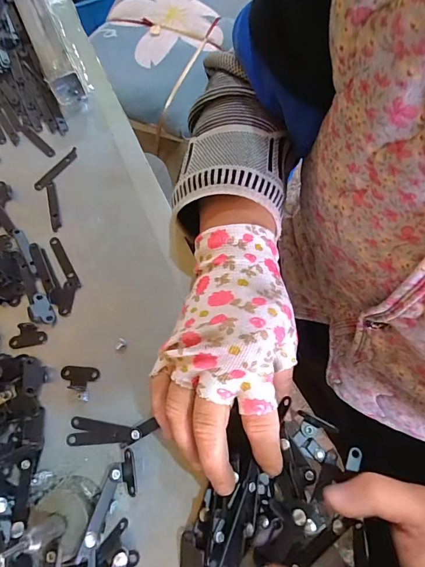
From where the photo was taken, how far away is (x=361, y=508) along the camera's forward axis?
201 mm

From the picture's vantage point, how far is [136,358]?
27.5cm

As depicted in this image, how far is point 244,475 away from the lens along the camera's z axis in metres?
0.23

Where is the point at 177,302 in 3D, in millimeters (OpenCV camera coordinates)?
(-28, 15, 292)

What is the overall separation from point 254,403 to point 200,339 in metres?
0.05

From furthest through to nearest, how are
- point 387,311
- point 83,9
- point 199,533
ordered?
1. point 83,9
2. point 387,311
3. point 199,533

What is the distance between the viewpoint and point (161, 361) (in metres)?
0.24

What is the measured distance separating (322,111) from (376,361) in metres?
0.20

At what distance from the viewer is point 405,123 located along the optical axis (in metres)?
0.18

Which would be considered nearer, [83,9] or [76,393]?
[76,393]

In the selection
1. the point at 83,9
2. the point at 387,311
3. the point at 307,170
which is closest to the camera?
the point at 387,311

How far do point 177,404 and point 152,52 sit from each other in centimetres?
78.2

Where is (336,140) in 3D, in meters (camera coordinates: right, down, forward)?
(0.079, -0.091, 0.232)

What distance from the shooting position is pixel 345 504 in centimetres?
20.4

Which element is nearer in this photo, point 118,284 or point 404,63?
point 404,63

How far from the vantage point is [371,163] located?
214 mm

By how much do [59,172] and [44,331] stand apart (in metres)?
0.15

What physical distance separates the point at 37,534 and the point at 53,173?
28.6 centimetres

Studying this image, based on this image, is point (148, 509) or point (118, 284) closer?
point (148, 509)

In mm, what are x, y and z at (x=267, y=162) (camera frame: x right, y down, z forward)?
(42, -92, 275)

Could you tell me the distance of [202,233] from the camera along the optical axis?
0.27 metres

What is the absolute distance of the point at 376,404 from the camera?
35.8cm

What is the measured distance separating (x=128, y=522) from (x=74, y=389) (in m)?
0.10
